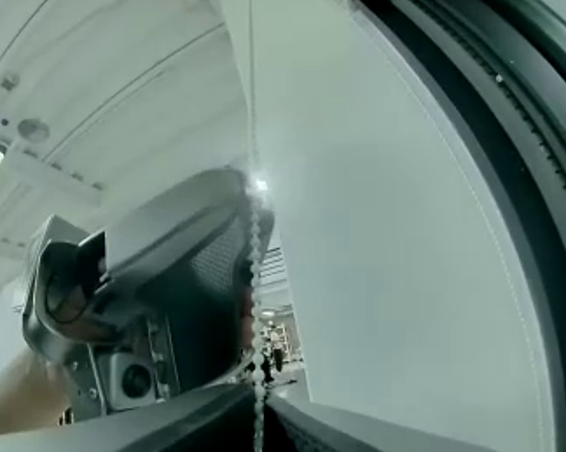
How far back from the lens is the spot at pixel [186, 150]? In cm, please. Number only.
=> 197.5
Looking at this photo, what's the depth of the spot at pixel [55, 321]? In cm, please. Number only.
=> 11.2
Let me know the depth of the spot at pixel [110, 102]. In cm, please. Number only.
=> 146.7
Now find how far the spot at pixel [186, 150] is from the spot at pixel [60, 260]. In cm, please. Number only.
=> 204.1
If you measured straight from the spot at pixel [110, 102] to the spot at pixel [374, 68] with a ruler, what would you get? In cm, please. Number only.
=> 177.1
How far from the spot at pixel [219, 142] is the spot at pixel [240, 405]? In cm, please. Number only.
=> 202.0
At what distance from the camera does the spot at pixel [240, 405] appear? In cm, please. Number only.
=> 8.0
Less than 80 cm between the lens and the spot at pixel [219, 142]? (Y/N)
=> N
